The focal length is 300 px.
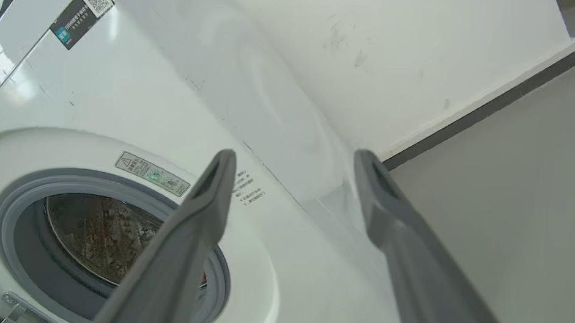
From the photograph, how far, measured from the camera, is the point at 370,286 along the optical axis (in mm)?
408

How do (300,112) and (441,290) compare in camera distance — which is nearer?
(441,290)

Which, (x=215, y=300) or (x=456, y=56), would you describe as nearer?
(x=215, y=300)

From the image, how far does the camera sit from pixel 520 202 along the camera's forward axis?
2.090 feet

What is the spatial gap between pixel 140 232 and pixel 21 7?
632mm

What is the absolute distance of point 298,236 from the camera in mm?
364

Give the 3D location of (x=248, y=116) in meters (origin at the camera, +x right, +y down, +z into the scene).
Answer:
(-0.046, -0.053, 0.354)

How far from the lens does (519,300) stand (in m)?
0.52

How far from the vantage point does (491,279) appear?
1.878ft

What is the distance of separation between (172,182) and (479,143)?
2.730 feet

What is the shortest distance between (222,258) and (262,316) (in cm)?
13.1

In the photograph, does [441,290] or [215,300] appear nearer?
[441,290]

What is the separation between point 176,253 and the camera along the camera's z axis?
7.4cm

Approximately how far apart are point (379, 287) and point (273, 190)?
22.3 centimetres

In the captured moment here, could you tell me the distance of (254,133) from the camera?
34.0 cm

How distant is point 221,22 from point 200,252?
0.46m

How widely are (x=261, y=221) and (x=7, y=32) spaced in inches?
12.27

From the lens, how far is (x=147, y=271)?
2.68 inches

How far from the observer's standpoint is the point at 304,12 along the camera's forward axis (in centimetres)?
80.0

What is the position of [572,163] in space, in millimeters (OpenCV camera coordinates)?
(607, 5, 616)

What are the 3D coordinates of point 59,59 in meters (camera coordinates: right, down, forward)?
(-0.213, -0.095, 0.273)

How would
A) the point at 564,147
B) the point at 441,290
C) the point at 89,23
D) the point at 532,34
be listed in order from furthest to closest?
1. the point at 532,34
2. the point at 564,147
3. the point at 89,23
4. the point at 441,290

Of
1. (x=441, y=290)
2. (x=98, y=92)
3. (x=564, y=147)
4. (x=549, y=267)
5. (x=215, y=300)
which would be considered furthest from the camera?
(x=564, y=147)
